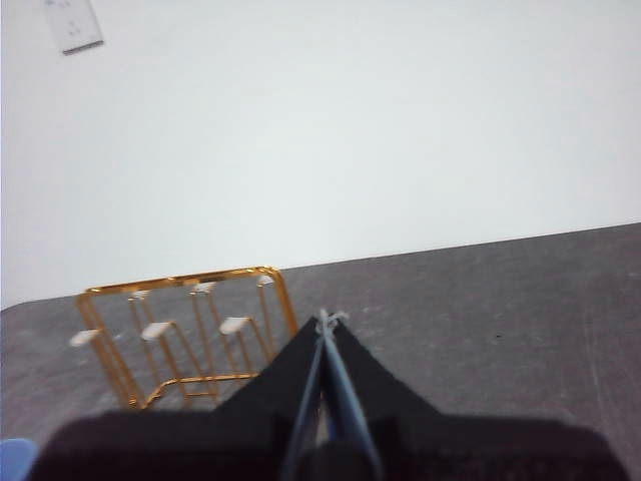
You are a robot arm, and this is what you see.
Is the spot at [55, 298] further away from the camera than the spot at [449, 337]?
A: Yes
B: No
A
i need the depth for the spot at [566, 191]
A: 108.3in
B: 29.3in
C: 56.4in
B
Tell me the distance from the viewpoint to the spot at [199, 266].
A: 18.2in
B: 4.7in
C: 35.9in
D: 9.3in
C
Ranking the spot at [394, 431] and the spot at [590, 136] by distance from the camera, which comes out farther?
A: the spot at [394, 431]
B: the spot at [590, 136]
B
Estimate how far from the lens the spot at [540, 101] is.
A: 19.4in
B: 27.7in
B
What's the 3D distance the spot at [55, 298] to the spot at [199, 266]?
A: 50.6in
B: 26.4in
C: 13.8in
C
